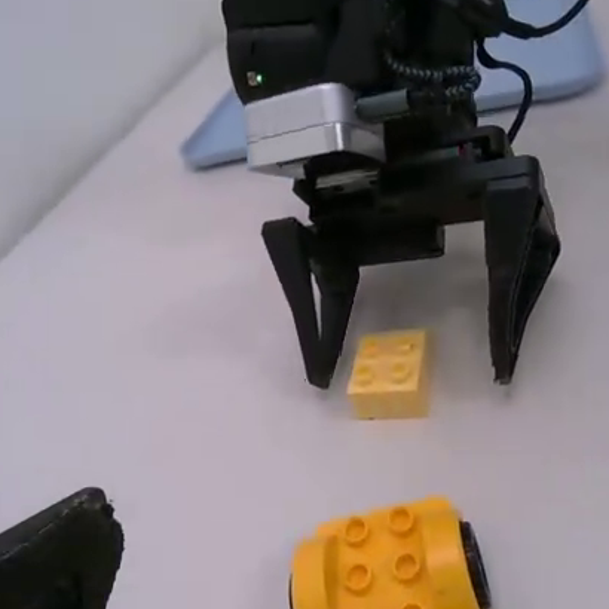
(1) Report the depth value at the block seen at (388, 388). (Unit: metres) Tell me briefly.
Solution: The estimated depth of the block seen at (388, 388) from the camera is 0.249 m.
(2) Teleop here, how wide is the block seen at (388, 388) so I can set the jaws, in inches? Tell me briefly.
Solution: The block seen at (388, 388) is approximately 1.3 in in width.
